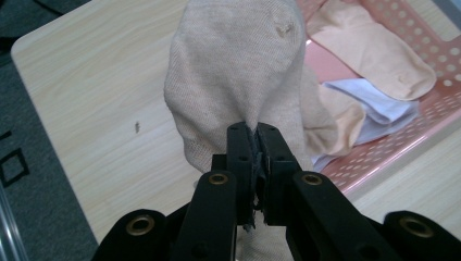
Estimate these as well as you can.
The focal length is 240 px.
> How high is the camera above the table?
31.2 centimetres
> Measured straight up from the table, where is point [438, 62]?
3.3 centimetres
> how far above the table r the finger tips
20.0 centimetres
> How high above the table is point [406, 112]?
3.3 centimetres
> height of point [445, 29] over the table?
5.3 centimetres
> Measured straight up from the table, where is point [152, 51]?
0.0 centimetres
